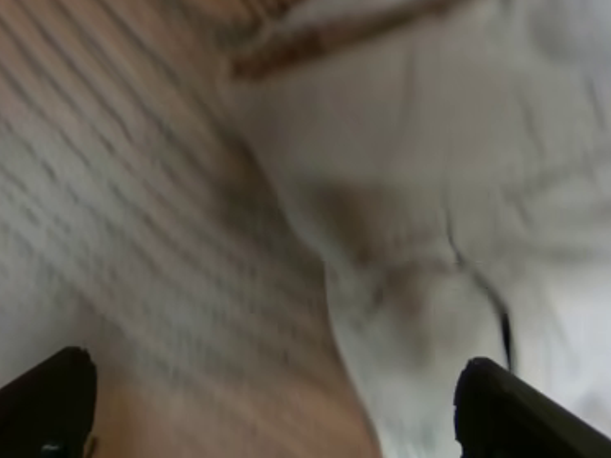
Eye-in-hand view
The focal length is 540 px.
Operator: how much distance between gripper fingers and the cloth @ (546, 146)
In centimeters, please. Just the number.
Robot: 8.6
